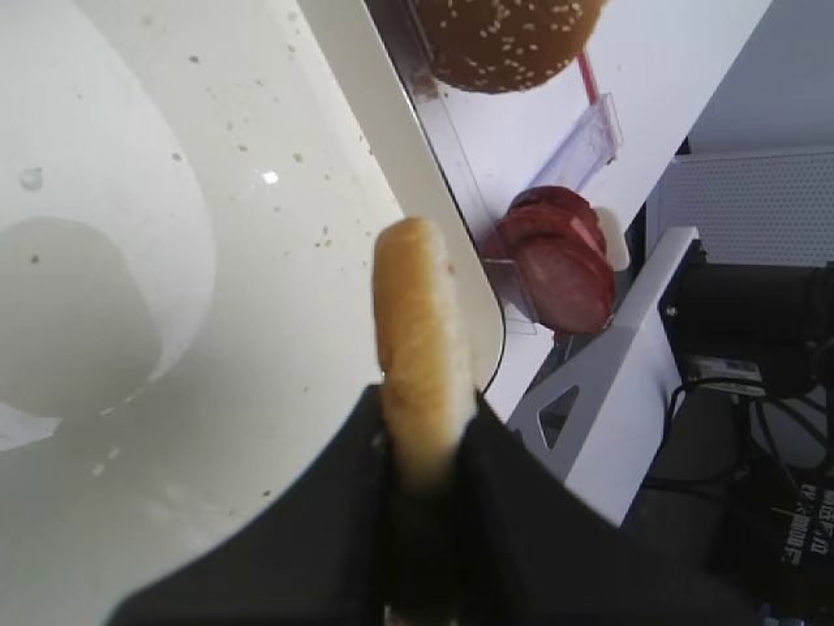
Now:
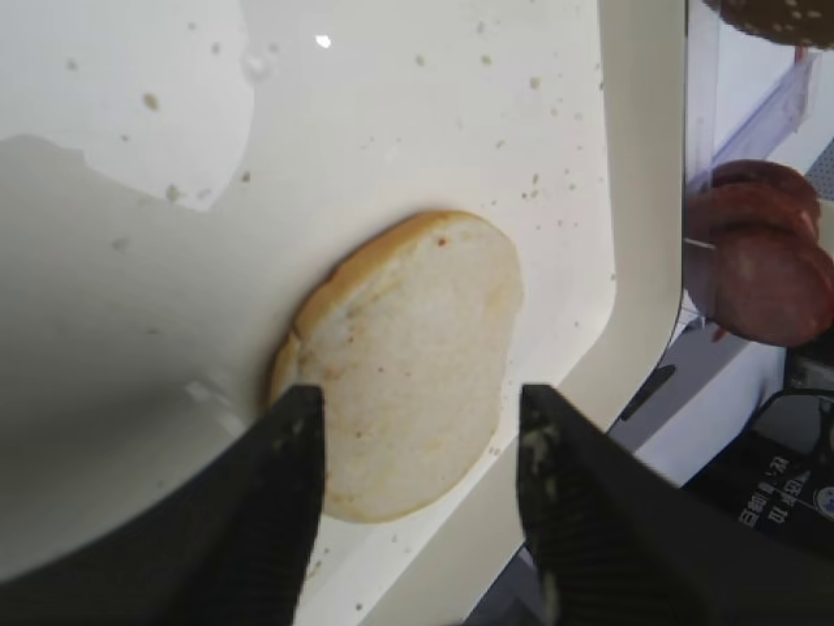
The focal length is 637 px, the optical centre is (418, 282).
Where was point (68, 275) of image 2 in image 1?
out of view
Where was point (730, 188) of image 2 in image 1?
[515, 211]
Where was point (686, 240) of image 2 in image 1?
[486, 260]
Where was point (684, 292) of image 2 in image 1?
[506, 304]
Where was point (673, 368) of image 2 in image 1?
[577, 389]
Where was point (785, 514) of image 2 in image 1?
[826, 544]
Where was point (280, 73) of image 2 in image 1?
[45, 180]
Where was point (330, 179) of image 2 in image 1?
[110, 251]
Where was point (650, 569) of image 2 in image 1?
on the gripper
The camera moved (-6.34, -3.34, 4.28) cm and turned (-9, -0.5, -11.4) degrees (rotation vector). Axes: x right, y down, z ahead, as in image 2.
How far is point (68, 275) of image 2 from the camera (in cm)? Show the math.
Same point in image 1: out of view, so can't triangulate
Depth by eye ≈ 11.0 cm
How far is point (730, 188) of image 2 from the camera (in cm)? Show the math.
Same point in image 1: (515, 211)
Lens distortion: small
With the camera's turn undone = (515, 211) rotated by (9, 0.5, 11.4) degrees = (546, 130)
Shift in x = 546 - 730 = -184 px
Pixels from centre = 546 - 418 = 128 px
Depth = (focal length * move right - pixels from centre * move ahead) / shift = (637 * (-6.34) - 128 * 4.28) / (-184) = (-4038.58 - 547.84) / (-184) = -4586.42 / (-184) = 24.9 cm
